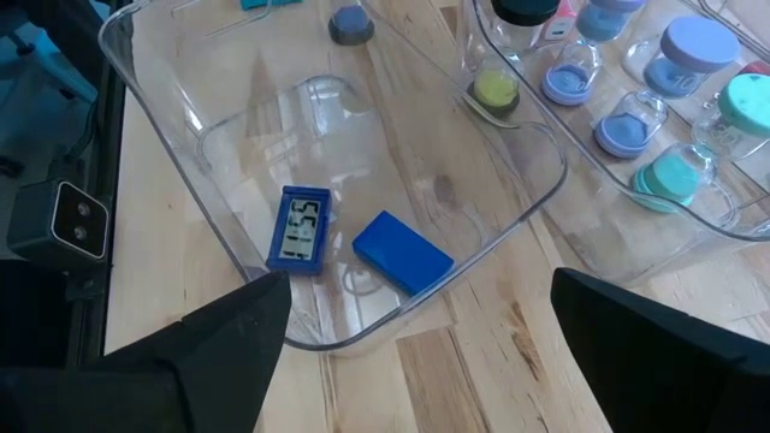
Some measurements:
Q1. Does the small blue clock near 298,226 measure less than 6 centimeters from side to side?
A1. yep

Q2. Work out how far the small blue clock near 298,226 is from the camera's viewpoint. In centimetres, please.
A2. 27.0 centimeters

Q3. Tell me how long the small blue clock near 298,226 is, end to end. In centimetres, please.
A3. 6.4 centimeters

